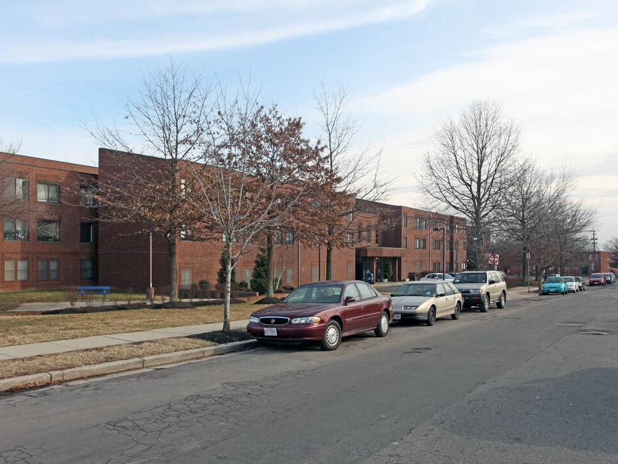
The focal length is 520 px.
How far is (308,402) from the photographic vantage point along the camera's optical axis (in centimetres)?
699

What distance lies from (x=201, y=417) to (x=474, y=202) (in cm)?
3322

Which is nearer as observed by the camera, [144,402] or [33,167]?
[144,402]

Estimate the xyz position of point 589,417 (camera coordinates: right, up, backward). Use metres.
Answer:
(3.39, -2.24, -6.25)

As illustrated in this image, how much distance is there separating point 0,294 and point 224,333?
84.6 ft

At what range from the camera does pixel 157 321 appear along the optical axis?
15279 mm

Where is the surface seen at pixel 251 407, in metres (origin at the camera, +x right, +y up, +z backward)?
(-0.75, -2.28, -6.78)

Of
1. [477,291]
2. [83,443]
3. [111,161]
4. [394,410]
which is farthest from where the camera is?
[111,161]

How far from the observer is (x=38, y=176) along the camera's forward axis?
118ft

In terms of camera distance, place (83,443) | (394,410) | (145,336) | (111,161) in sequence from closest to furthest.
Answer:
1. (83,443)
2. (394,410)
3. (145,336)
4. (111,161)

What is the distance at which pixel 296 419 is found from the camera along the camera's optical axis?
6.22 m

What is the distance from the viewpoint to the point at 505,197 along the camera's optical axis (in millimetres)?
36483

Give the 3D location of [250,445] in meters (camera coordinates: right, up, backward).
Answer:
(-0.59, -2.17, -5.29)

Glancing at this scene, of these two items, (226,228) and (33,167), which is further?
(33,167)

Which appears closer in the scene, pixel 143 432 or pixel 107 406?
pixel 143 432

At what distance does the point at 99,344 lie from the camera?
1099cm

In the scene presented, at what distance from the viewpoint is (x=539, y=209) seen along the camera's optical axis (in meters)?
42.5

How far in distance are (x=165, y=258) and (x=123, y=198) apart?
11.9m

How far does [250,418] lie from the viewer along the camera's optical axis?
6.27 metres

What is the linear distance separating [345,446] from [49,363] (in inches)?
241

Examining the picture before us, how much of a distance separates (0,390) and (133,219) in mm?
14489

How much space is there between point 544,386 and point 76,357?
26.2ft

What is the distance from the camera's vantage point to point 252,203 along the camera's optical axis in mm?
13974
